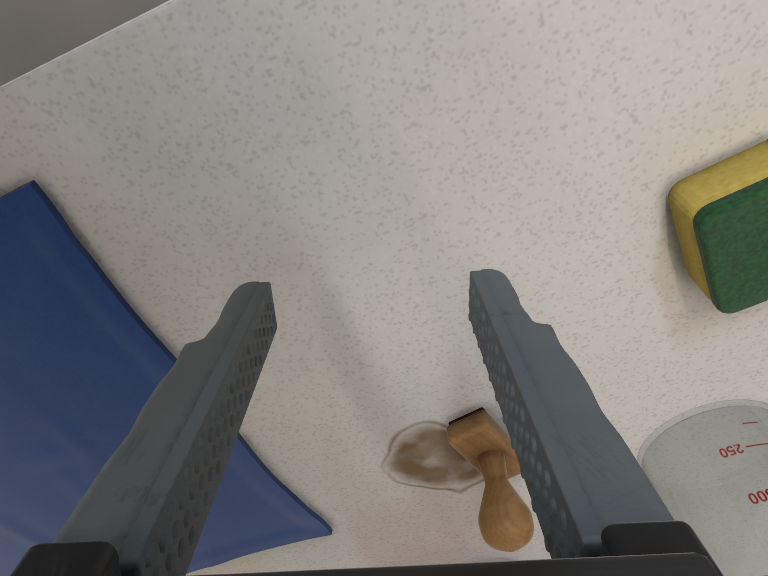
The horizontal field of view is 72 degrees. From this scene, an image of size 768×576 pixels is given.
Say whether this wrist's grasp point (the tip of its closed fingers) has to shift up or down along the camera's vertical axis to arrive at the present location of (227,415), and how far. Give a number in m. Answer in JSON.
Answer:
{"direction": "down", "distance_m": 0.025}

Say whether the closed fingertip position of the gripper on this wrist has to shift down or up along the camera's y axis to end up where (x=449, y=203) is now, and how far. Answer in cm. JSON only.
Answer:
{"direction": "up", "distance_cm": 4.3}

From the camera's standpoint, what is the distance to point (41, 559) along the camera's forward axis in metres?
0.07

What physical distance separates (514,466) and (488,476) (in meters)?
0.03

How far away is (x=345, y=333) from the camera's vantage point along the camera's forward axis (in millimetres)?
293

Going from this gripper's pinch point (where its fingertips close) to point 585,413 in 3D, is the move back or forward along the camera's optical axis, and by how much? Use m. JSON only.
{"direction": "back", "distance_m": 0.071}

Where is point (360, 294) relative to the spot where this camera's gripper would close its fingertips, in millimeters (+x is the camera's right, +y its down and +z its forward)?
(-8, 0, 109)

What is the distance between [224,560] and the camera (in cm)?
43.4

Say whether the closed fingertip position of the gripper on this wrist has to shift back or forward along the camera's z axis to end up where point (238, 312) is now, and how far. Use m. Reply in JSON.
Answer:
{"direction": "back", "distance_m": 0.024}

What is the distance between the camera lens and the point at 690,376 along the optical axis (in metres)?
0.33

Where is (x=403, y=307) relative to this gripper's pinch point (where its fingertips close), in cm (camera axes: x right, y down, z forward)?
(1.5, 0.7, 11.5)

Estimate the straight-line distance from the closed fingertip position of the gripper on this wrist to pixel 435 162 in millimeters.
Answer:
92

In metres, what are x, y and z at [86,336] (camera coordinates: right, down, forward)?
(-0.161, 0.026, 0.283)

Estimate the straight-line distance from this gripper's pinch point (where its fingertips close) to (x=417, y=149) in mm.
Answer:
91

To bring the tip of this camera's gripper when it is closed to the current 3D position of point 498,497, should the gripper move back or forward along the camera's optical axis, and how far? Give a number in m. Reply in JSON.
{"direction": "forward", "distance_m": 0.137}

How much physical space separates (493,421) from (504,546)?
0.235 feet

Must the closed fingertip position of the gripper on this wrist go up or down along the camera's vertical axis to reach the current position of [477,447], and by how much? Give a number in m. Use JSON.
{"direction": "down", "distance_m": 0.098}

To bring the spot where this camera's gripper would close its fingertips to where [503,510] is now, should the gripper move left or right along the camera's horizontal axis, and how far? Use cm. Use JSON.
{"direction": "right", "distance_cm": 7.2}

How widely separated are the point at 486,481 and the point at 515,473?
0.04 m

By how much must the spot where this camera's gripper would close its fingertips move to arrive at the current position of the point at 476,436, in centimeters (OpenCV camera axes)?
(6.2, 8.9, 15.9)
